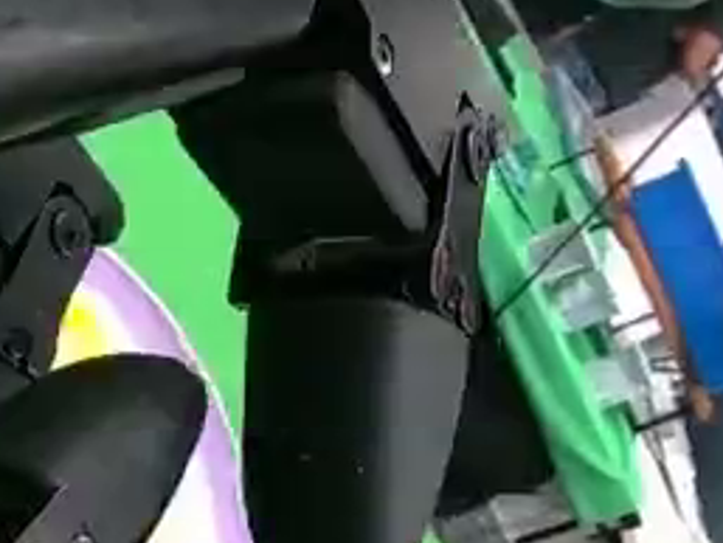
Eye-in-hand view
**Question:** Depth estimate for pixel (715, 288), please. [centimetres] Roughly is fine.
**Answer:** about 113 cm

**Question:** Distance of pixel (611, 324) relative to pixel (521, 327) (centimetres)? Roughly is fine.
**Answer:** about 13 cm

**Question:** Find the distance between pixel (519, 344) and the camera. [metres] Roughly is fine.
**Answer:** about 1.08 m

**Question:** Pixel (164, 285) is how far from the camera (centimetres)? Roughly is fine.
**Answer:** about 54 cm

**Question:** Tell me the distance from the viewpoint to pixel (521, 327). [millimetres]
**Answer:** about 1073 mm

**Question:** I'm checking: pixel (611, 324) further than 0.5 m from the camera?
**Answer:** yes

